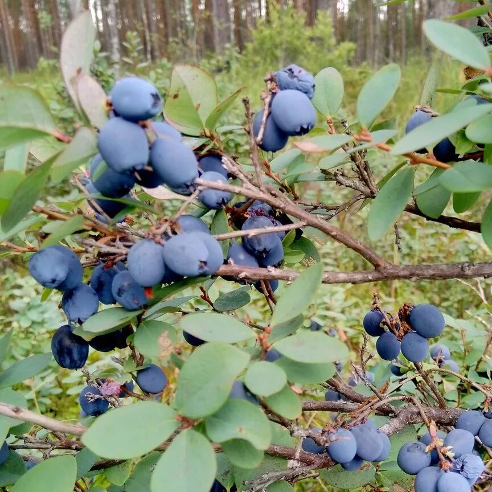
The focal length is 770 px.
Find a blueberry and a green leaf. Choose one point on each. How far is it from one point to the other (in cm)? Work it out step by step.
Blueberry: at (123, 144), depth ≈ 13.9 cm
Green leaf: at (440, 127), depth ≈ 13.9 cm
Offset in the image plane ≈ 5.8 cm
Depth offset = 13.9 − 13.9 = 0.0 cm
Total distance = √(offset in the image plane² + depth offset²) = √(5.8² + 0.0²) = 5.8 cm
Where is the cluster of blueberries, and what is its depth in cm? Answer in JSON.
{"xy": [462, 454], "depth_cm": 20.2}
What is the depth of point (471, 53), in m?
0.146
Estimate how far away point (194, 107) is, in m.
0.173
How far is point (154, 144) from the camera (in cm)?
14.7
